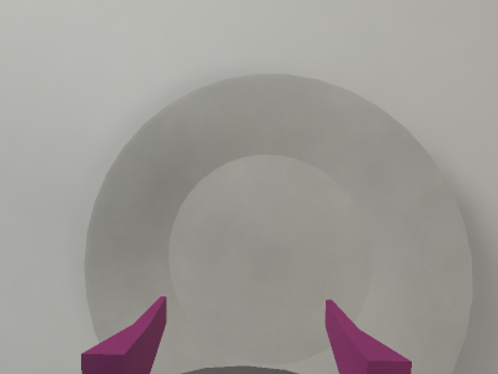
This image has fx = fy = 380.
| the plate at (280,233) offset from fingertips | Right 19 mm; up 9 mm; forward 66 mm. |
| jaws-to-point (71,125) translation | Left 111 mm; up 67 mm; forward 98 mm. |
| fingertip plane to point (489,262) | 54 mm. |
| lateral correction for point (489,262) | Right. |
